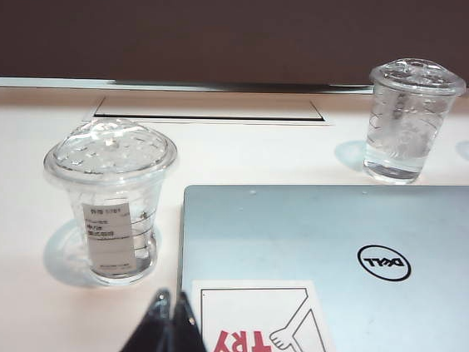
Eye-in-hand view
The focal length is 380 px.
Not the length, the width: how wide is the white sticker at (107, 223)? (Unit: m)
approx. 0.032 metres
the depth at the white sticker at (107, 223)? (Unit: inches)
approx. 10.4 inches
